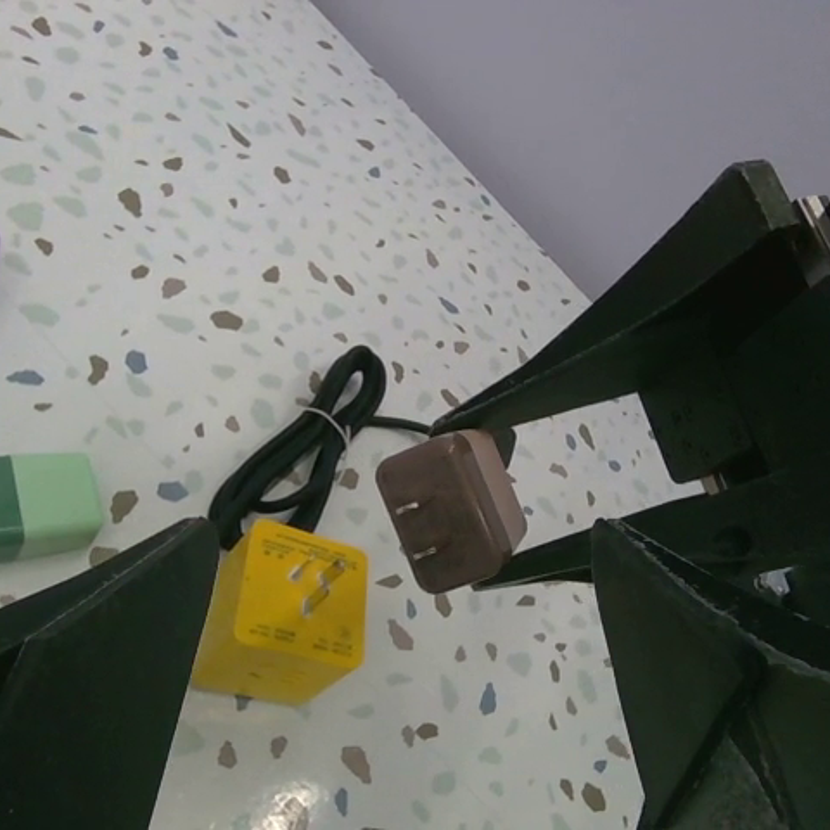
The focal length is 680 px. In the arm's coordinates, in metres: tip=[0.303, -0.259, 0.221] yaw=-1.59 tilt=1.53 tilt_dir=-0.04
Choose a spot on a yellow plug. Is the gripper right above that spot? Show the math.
Yellow plug: pixel (280, 609)
Where the gripper would land: (154, 739)
Offset right in the picture ≈ 0.027 m
Offset up in the picture ≈ 0.044 m
Picture right, in the arm's axes = (cos(yaw), sin(yaw)) = (cos(-1.59), sin(-1.59)) = (-0.019, -1.000)
Picture up, in the arm's axes = (-sin(yaw), cos(yaw)) = (1.000, -0.019)
Move = offset right × picture right + offset up × picture up = 0.027 × (-0.019, -1.000) + 0.044 × (1.000, -0.019) = (0.043, -0.028) m
Target = tip + move = (0.303, -0.259) + (0.043, -0.028) = (0.346, -0.287) m
Distance to move = √(0.043² + (-0.028)²) = 0.051 m
Lined up (within 0.02 m)? 0.051 ≥ 0.02, so no
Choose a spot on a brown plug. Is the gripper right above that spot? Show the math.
Brown plug: pixel (450, 510)
Where the gripper would land: (154, 739)
Offset right in the picture ≈ 0.026 m
Offset up in the picture ≈ 0.023 m
Picture right, in the arm's axes = (cos(yaw), sin(yaw)) = (cos(-1.59), sin(-1.59)) = (-0.019, -1.000)
Picture up, in the arm's axes = (-sin(yaw), cos(yaw)) = (1.000, -0.019)
Move = offset right × picture right + offset up × picture up = 0.026 × (-0.019, -1.000) + 0.023 × (1.000, -0.019) = (0.023, -0.026) m
Target = tip + move = (0.303, -0.259) + (0.023, -0.026) = (0.326, -0.285) m
Distance to move = √(0.023² + (-0.026)²) = 0.035 m
Lined up (within 0.02 m)? 0.035 ≥ 0.02, so no
